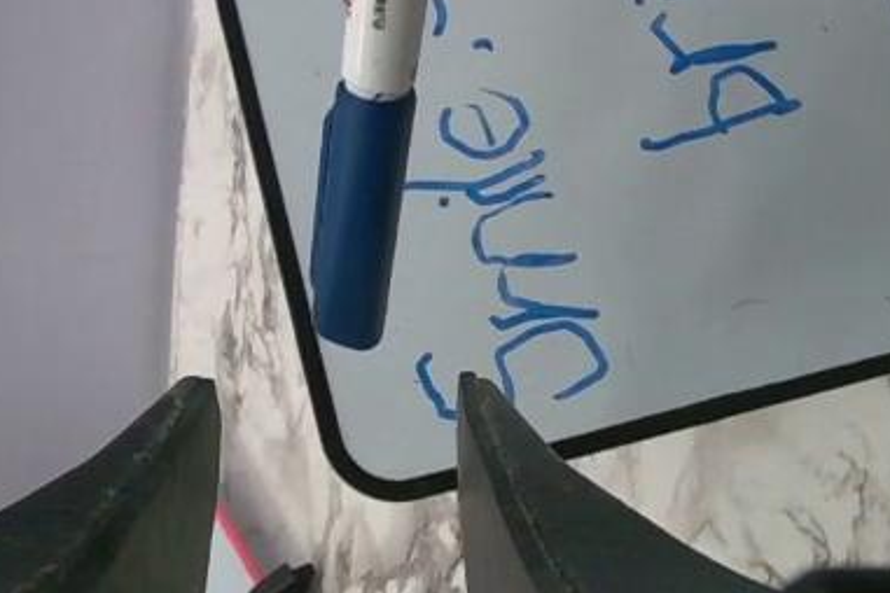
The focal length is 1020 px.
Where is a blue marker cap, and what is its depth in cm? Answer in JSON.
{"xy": [365, 131], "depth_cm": 13.2}
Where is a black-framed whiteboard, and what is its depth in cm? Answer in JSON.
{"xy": [701, 241], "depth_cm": 29.1}
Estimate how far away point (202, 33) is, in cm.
71.5
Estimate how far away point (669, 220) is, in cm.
29.2
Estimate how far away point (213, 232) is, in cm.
70.5
